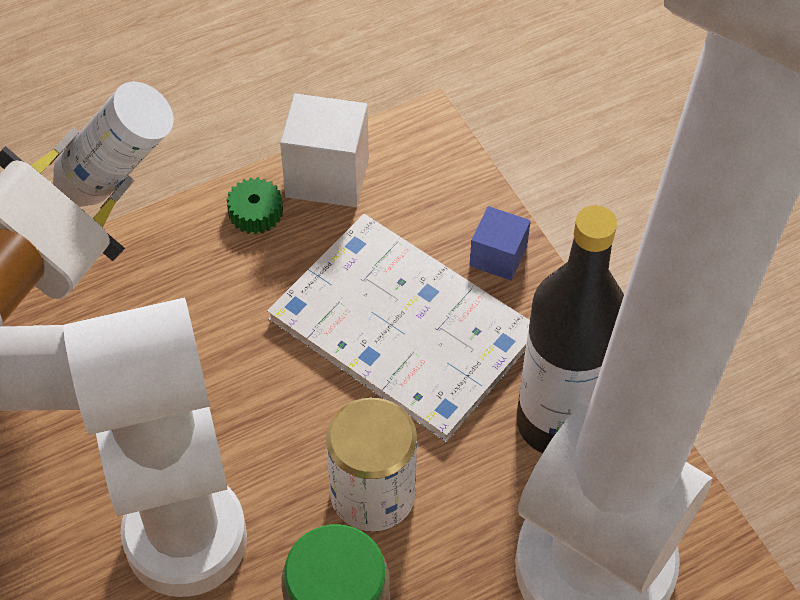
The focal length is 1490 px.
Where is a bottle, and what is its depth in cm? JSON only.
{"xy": [113, 143], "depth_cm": 121.8}
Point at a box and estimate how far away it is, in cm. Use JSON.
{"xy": [325, 150], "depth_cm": 140.0}
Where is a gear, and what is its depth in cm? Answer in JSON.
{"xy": [254, 205], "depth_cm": 144.2}
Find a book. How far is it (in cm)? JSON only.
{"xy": [403, 325], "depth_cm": 137.6}
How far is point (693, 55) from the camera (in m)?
2.557
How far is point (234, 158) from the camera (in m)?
2.431
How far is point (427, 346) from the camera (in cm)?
136.4
